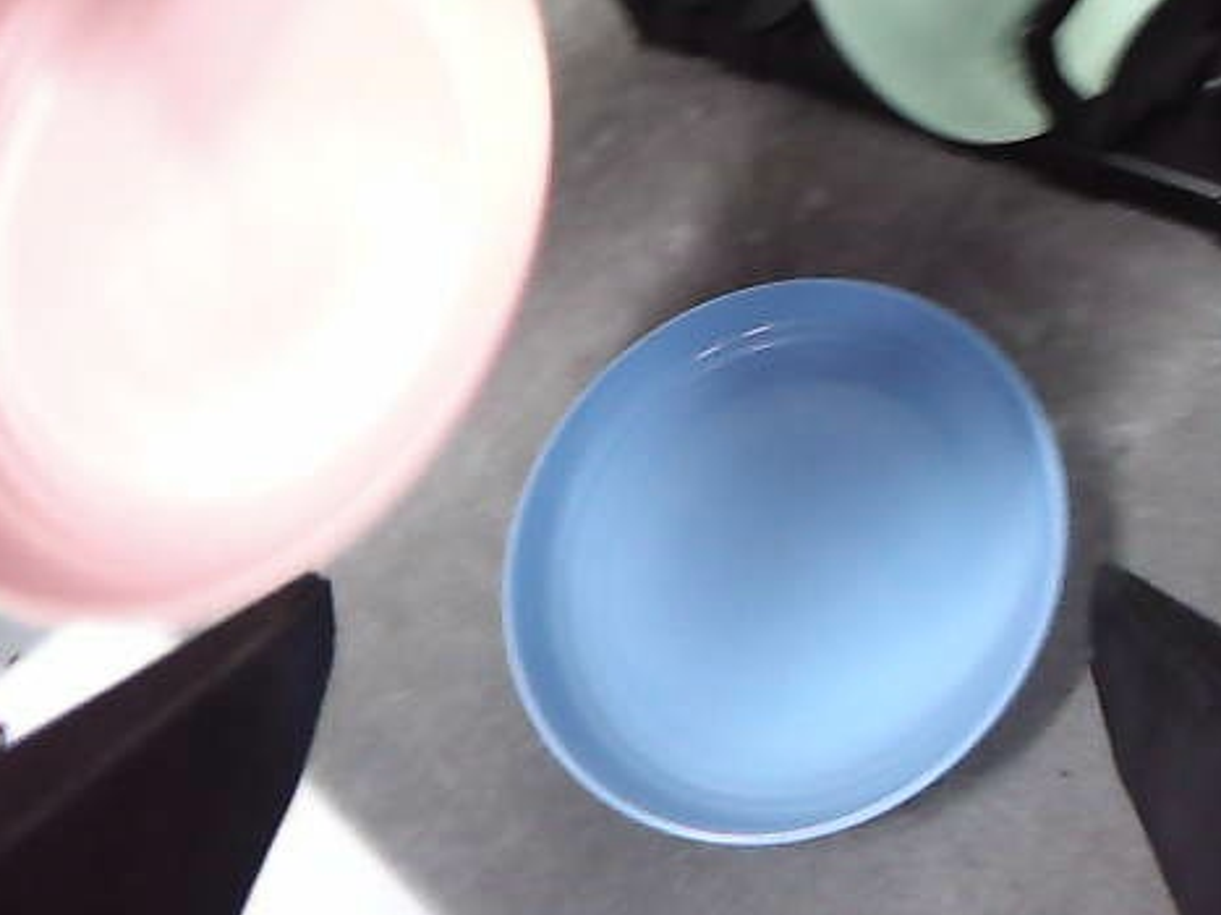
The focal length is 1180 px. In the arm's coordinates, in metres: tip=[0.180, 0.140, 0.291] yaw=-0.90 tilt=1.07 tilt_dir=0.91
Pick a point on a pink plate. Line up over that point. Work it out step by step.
Pink plate: pixel (194, 197)
Spot straight below the gripper: below the picture
Offset right in the picture ≈ -0.161 m
Offset up in the picture ≈ 0.154 m
Picture right, in the arm's axes = (cos(yaw), sin(yaw)) = (cos(-0.90), sin(-0.90)) = (0.622, -0.783)
Picture up, in the arm's axes = (-sin(yaw), cos(yaw)) = (0.783, 0.622)
Move = offset right × picture right + offset up × picture up = -0.161 × (0.622, -0.783) + 0.154 × (0.783, 0.622) = (0.020, 0.222) m
Target = tip + move = (0.180, 0.140) + (0.020, 0.222) = (0.200, 0.362) m
Distance to move = √(0.020² + 0.222²) = 0.223 m
Already lined up (within 0.02 m)? 0.223 ≥ 0.02, so no
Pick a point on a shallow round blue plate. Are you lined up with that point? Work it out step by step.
Shallow round blue plate: pixel (783, 552)
Spot straight below the gripper: below the picture
Offset right in the picture ≈ -0.078 m
Offset up in the picture ≈ 0.135 m
Picture right, in the arm's axes = (cos(yaw), sin(yaw)) = (cos(-0.90), sin(-0.90)) = (0.622, -0.783)
Picture up, in the arm's axes = (-sin(yaw), cos(yaw)) = (0.783, 0.622)
Move = offset right × picture right + offset up × picture up = -0.078 × (0.622, -0.783) + 0.135 × (0.783, 0.622) = (0.057, 0.145) m
Target = tip + move = (0.180, 0.140) + (0.057, 0.145) = (0.237, 0.285) m
Distance to move = √(0.057² + 0.145²) = 0.156 m
Lined up (within 0.02 m)? 0.156 ≥ 0.02, so no
